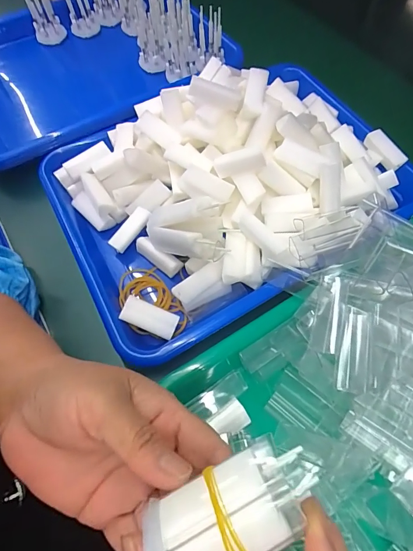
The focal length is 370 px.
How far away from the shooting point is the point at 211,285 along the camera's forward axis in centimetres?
31.5

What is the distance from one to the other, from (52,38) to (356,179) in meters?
0.434

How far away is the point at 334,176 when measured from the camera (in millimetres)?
295

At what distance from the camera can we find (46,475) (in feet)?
0.682

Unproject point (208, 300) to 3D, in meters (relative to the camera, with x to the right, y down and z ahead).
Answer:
(0.003, 0.019, 0.320)

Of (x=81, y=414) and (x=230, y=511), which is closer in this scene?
(x=230, y=511)

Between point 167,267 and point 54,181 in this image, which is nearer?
point 167,267

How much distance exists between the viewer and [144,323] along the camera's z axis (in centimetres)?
30.2

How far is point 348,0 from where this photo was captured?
3.207ft

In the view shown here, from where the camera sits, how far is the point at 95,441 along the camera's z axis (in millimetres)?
190

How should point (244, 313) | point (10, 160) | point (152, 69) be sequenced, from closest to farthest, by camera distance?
point (244, 313), point (10, 160), point (152, 69)

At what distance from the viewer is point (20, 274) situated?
0.309 meters

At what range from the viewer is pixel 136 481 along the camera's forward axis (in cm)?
21.1

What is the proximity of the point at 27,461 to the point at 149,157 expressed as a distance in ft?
0.804

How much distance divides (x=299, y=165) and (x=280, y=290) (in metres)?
0.112

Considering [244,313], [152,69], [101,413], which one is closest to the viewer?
[101,413]

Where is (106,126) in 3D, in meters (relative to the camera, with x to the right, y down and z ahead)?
(-0.108, -0.163, 0.385)

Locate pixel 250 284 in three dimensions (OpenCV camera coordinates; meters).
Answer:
(0.039, 0.006, 0.315)

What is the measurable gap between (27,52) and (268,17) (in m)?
0.769

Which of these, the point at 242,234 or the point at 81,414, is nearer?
the point at 81,414

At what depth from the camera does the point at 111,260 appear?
34.7 centimetres

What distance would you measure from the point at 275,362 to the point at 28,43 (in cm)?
51.0

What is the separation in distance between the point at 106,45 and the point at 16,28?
116 mm
